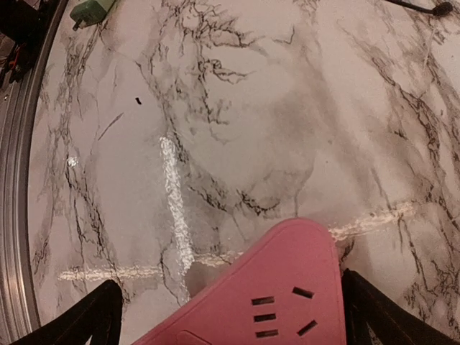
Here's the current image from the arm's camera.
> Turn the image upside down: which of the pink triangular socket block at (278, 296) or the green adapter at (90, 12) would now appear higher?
The pink triangular socket block
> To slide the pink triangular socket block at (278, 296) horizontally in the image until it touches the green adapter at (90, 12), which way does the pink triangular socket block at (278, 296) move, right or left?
Left
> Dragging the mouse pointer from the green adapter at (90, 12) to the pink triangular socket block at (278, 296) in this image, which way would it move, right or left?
Right
